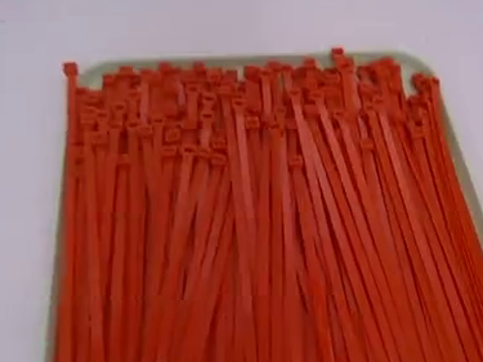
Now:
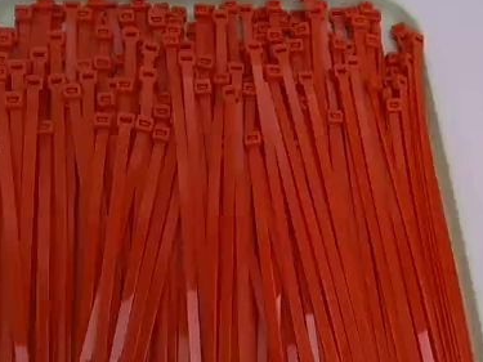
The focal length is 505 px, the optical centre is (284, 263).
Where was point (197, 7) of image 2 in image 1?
[246, 68]
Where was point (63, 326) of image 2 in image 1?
[134, 315]
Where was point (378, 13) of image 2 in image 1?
[398, 66]
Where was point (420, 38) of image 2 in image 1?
[436, 81]
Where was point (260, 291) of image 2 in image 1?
[307, 285]
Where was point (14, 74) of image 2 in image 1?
[100, 121]
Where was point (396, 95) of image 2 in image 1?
[418, 125]
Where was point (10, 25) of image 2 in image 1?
[99, 87]
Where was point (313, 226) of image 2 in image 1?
[352, 229]
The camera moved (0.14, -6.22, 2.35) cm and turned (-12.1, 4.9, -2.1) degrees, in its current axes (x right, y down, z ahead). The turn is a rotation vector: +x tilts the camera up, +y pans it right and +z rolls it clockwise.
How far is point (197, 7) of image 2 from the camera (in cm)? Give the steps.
In image 1: (246, 68)
Lens distortion: small
With the camera's turn undone = (246, 68) rotated by (12.1, -4.9, 2.1) degrees = (205, -73)
Parallax in y = -73 - 7 = -80 px
Pixels from centre = -73 - 263 = -336 px
Depth = (focal length × move down - pixels from centre × move ahead) / parallax = (505 × (-6.22) - (-336) × 2.35) / (-80) = (-3141.1 - (-789.6)) / (-80) = -2351.5 / (-80) = 29.4 cm
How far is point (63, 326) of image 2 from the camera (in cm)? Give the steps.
In image 1: (134, 315)
Lens distortion: small
With the camera's turn undone = (134, 315) rotated by (12.1, -4.9, 2.1) degrees = (85, 201)
Parallax in y = 201 - 326 = -125 px
Pixels from centre = 201 - 263 = -62 px
Depth = (focal length × move down - pixels from centre × move ahead) / parallax = (505 × (-6.22) - (-62) × 2.35) / (-125) = (-3141.1 - (-145.7)) / (-125) = -2995.4 / (-125) = 24.0 cm
